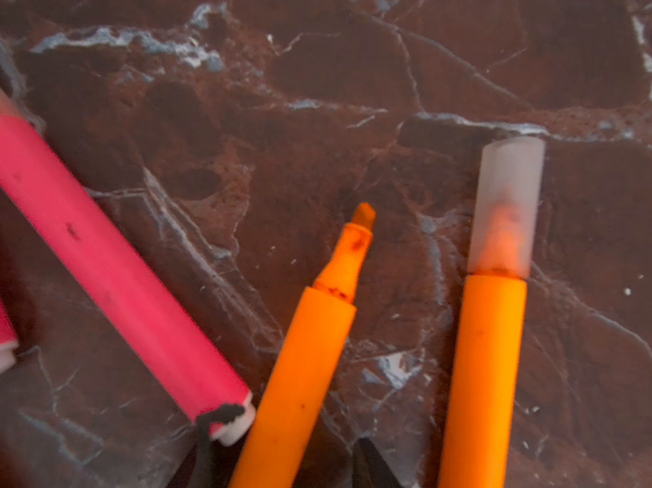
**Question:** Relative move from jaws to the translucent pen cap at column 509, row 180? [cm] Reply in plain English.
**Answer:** 6.4 cm to the right, 6.4 cm up and 3.3 cm forward to get there.

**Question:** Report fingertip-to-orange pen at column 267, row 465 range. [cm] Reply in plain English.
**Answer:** Something like 1.1 cm.

